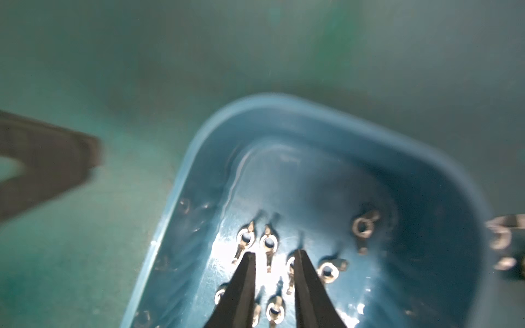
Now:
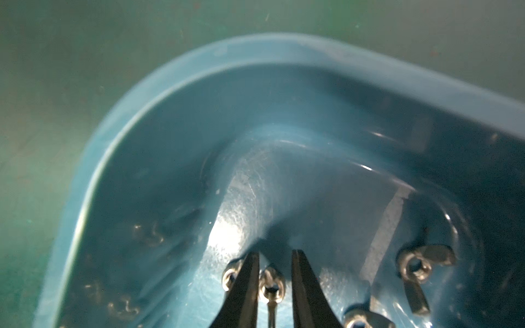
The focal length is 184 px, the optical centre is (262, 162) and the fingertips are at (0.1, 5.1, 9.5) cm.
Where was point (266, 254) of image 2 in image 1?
[265, 218]
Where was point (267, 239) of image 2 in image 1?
[266, 210]
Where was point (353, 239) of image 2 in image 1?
[323, 210]
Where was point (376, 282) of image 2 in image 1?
[338, 240]
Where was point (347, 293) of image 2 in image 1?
[320, 249]
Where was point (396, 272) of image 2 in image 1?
[350, 231]
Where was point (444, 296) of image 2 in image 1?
[380, 245]
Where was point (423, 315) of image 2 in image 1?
[364, 253]
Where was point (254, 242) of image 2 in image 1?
[257, 212]
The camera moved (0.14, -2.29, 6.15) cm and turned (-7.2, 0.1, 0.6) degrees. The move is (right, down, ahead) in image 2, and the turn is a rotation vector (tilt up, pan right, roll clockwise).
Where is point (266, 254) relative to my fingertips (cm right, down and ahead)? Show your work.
Match in image 1: (265, 218)
Lens distortion: small
Corrected for the turn = (265, 218) rotated by (7.2, -0.1, -0.6) degrees = (265, 194)
Parallax in y = 194 − 254 = -60 px
Pixels from centre = 194 − 162 = 32 px
Depth = (focal length × move down − pixels from centre × move ahead) / parallax = (184 × (-2.29) − 32 × 6.15) / (-60) = (-421.36 − 196.8) / (-60) = -618.16 / (-60) = 10.3 cm
Right of the camera ≈ 0.2 cm
Down from the camera ≈ 4.8 cm
Offset = (right, down, depth) − fingertips = (0.2, 4.8, 10.3) − (0.1, 5.1, 9.5) = (0.1, -0.3, 0.8) cm
Between the fingers? maybe
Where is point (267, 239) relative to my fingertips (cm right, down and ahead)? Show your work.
Match in image 1: (266, 210)
Lens distortion: small
Corrected for the turn = (266, 210) rotated by (7.2, -0.1, -0.6) degrees = (266, 186)
Parallax in y = 186 − 239 = -53 px
Pixels from centre = 186 − 162 = 24 px
Depth = (focal length × move down − pixels from centre × move ahead) / parallax = (184 × (-2.29) − 24 × 6.15) / (-53) = (-421.36 − 147.6) / (-53) = -568.96 / (-53) = 10.7 cm
Right of the camera ≈ 0.3 cm
Down from the camera ≈ 4.1 cm
Offset = (right, down, depth) − fingertips = (0.3, 4.1, 10.7) − (0.1, 5.1, 9.5) = (0.2, -1.0, 1.2) cm
Between the fingers? maybe
